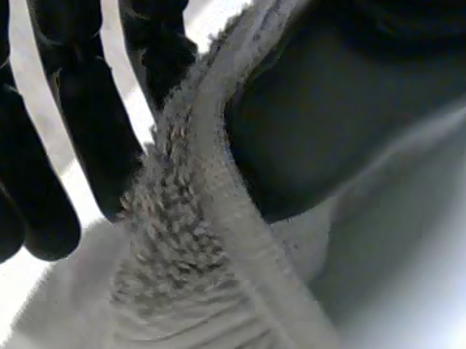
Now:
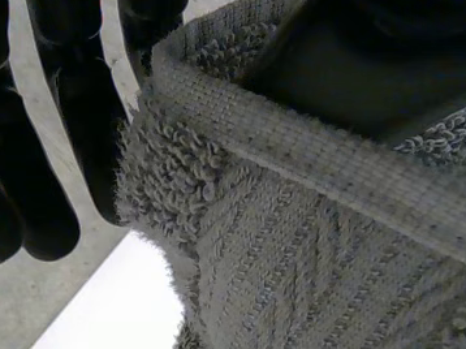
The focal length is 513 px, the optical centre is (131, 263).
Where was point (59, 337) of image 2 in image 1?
out of view
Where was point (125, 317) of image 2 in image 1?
out of view
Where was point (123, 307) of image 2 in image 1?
out of view
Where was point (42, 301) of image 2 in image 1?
out of view
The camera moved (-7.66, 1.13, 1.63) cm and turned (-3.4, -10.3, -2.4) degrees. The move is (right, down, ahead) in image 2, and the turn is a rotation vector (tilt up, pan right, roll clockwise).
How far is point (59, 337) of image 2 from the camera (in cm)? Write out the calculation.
Match in image 1: out of view, so can't triangulate
Depth ≈ 60.7 cm
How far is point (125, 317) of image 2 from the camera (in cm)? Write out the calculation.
Match in image 1: out of view, so can't triangulate
Depth ≈ 51.0 cm
